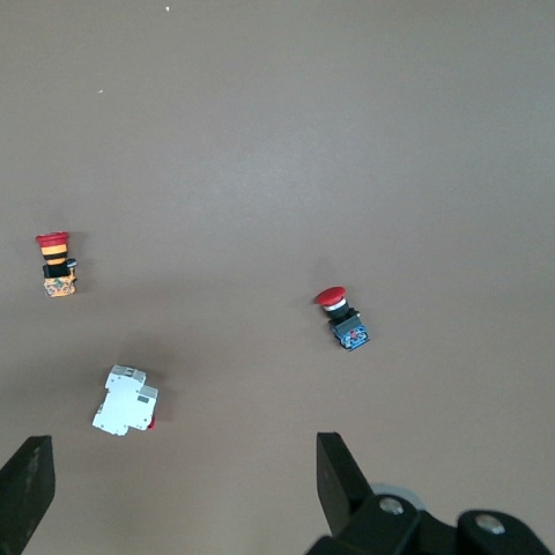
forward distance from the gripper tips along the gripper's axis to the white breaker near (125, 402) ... 382 millimeters.
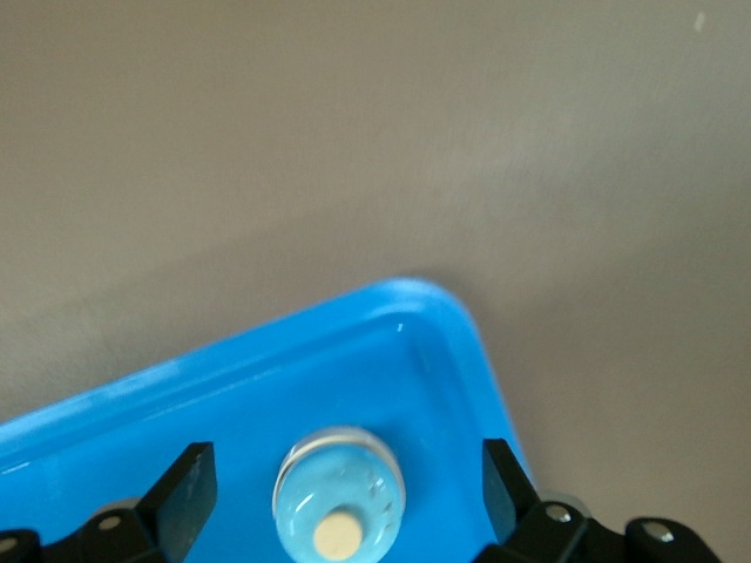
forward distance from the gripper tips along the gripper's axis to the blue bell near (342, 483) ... 30 millimeters.
